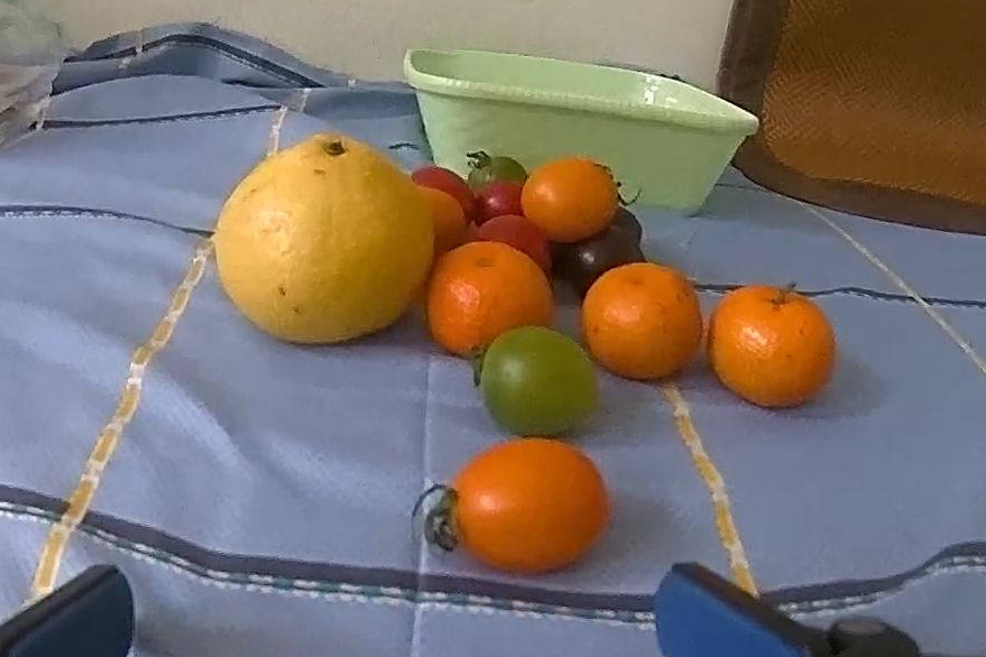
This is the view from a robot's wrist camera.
1. Which way, left or right, should you tell someone standing in front of the camera and facing it to turn so the brown cushion @ (x=913, y=14) is straight ahead? Format: JSON
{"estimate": "left"}
2. In a vertically flipped version of this photo, is the brown cushion @ (x=913, y=14) on the left or right? Format: JSON
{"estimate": "right"}
